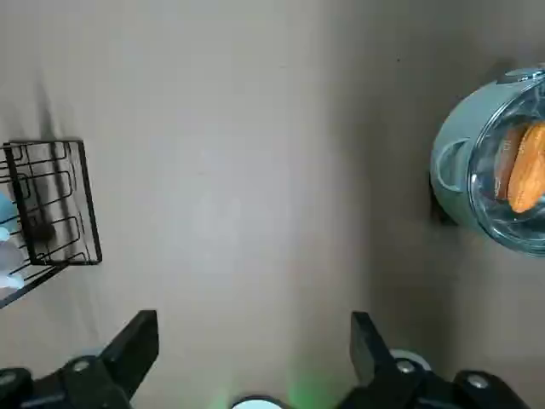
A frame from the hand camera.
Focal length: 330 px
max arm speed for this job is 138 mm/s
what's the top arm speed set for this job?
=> the top arm speed is set to 138 mm/s.
The spot at (214, 56) is how far from the camera? A rough figure will do. Reply in plain English.
=> I'd say 525mm.
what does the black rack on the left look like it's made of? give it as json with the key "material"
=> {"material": "metal wire"}
Range to the spot at (139, 212)? A rough figure will do. Reply in plain English.
=> Its depth is about 595mm.
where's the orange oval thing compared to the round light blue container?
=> it's in the round light blue container, seen through the clear top.
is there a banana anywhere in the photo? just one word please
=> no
camera to the pot @ (490, 162) distance pls
A rough figure will do. Reply in plain English.
=> Around 527mm.
Could you estimate how far the spot at (340, 245) is from the camera? A rough figure will do. Reply in plain English.
=> About 598mm from the camera.
